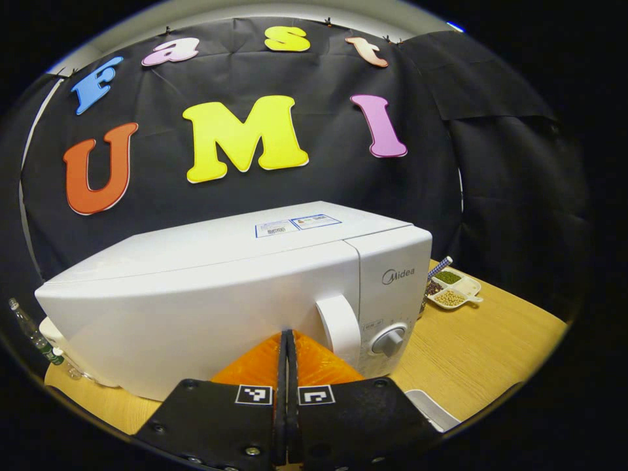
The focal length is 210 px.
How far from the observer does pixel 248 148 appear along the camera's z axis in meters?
0.523

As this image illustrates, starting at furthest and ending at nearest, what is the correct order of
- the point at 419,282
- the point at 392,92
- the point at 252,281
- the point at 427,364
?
1. the point at 392,92
2. the point at 427,364
3. the point at 419,282
4. the point at 252,281

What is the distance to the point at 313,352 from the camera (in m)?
0.107

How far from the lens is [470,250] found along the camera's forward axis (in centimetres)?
72.8

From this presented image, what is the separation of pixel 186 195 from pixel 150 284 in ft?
1.543

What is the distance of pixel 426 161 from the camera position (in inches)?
26.97

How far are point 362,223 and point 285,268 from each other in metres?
0.107

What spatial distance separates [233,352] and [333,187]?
58.2 centimetres

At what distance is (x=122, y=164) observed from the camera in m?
0.368

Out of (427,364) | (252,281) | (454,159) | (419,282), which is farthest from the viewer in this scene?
(454,159)

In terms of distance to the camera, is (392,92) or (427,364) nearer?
(427,364)

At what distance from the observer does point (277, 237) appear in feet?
0.599

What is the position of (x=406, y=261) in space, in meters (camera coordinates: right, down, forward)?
(0.072, 0.022, 0.150)

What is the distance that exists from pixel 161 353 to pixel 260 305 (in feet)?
0.342

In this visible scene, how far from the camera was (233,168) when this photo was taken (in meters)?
0.521

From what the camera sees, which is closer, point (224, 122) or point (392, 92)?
point (224, 122)

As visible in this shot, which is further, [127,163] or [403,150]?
[403,150]

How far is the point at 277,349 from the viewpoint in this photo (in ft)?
0.364

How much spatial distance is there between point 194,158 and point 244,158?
0.473 ft

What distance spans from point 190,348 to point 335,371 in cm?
10.7

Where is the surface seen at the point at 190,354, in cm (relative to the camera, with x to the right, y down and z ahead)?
(-9.2, 10.5, 11.5)

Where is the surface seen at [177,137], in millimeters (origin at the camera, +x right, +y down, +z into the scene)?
(-371, -318, 433)

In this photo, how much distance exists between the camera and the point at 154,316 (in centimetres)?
10.1
